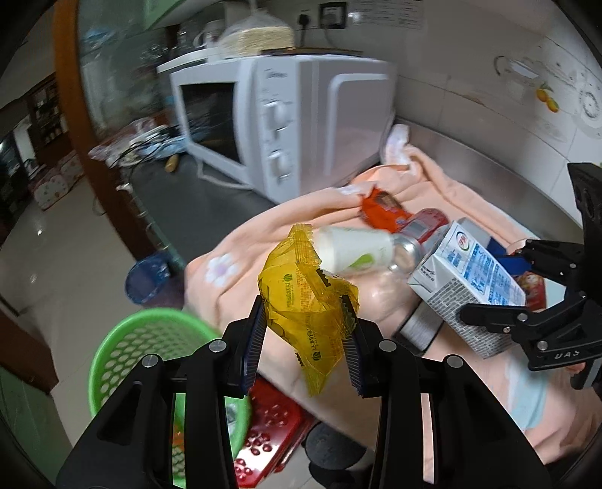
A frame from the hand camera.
[request] For this image, determine the depth of the green basket located at (124, 346). (Unit: m) Leave out the unit.
[reply] 0.268
[request] For this image, determine the depth of the yellow wrapper located at (304, 301). (Unit: m) Leave out the unit.
[reply] 0.105
[request] For this image, determine the depth of the white paper cup located at (354, 249). (Unit: m) Leave out the unit.
[reply] 0.258
[request] For this image, determine the depth of pixel (336, 155). (Unit: m) Leave out the unit.
[reply] 0.346
